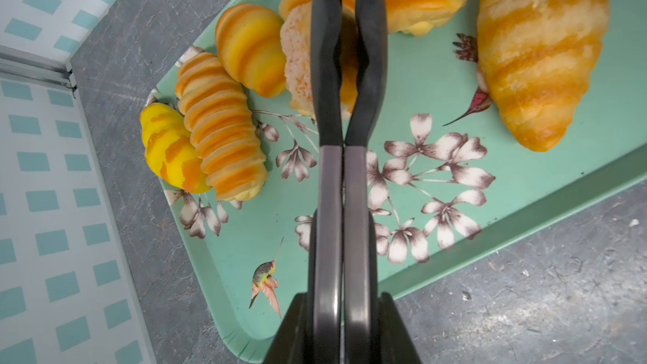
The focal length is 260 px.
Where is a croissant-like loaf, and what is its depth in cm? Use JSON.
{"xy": [213, 107], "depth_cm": 24.3}
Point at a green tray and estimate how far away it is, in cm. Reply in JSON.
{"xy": [637, 129], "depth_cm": 16.6}
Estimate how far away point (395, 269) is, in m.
0.219
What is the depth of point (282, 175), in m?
0.257
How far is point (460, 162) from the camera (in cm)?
20.1
